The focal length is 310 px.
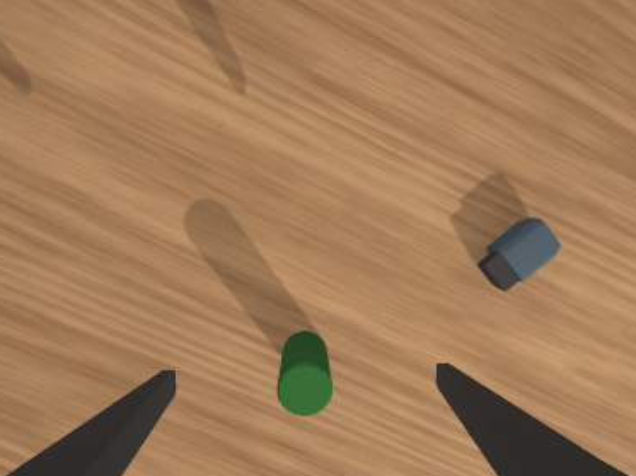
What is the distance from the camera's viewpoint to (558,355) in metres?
0.196

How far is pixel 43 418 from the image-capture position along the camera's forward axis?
186 mm

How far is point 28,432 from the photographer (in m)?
0.186

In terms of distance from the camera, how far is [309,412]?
14.8cm

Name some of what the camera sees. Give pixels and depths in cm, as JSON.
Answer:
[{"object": "cylinder", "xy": [304, 374], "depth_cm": 14.6}, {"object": "plug", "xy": [519, 253], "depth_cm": 17.2}]

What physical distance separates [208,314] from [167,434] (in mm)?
80

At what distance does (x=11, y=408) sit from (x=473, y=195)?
0.303 meters

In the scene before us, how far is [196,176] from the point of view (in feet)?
0.584

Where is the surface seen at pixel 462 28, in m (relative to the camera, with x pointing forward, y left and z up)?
(0.177, -0.082, 0.118)

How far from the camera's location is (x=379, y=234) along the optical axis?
7.28 inches

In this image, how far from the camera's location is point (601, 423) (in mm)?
201

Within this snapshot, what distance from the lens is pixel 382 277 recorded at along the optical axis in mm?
187

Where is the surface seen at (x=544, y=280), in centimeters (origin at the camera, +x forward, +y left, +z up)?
(19.1, -13.9, -2.6)

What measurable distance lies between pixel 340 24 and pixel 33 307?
0.238 meters
